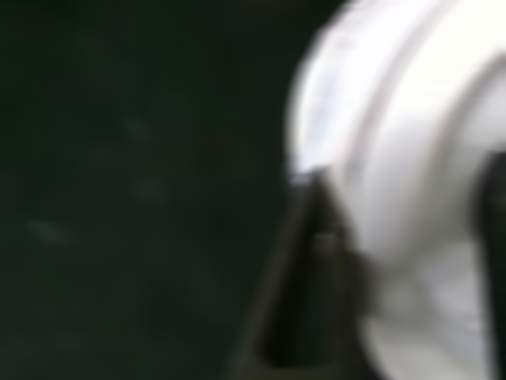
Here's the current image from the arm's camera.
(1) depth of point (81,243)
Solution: Maybe 215 millimeters.
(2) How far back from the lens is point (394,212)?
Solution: About 96 millimeters from the camera.
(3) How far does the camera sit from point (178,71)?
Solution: I'd say 211 millimeters.
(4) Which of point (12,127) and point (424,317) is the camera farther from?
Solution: Looks like point (12,127).
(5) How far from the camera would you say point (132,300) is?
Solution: About 217 millimeters.
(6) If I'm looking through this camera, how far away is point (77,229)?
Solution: It's roughly 214 millimeters from the lens.
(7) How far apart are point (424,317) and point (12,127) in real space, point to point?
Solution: roughly 153 millimeters
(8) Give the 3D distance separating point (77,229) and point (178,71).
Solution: About 61 millimeters, straight-line.
